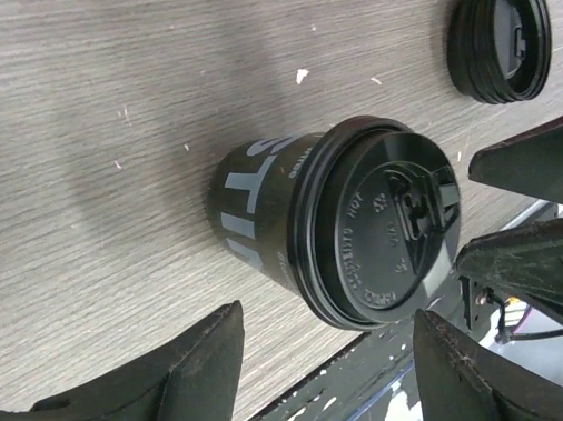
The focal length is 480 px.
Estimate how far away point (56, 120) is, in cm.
19.2
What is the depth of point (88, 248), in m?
0.212
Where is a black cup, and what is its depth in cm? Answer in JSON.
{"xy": [333, 203], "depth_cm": 17.1}
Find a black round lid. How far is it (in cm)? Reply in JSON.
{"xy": [388, 228], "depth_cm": 19.2}
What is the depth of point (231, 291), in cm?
27.3
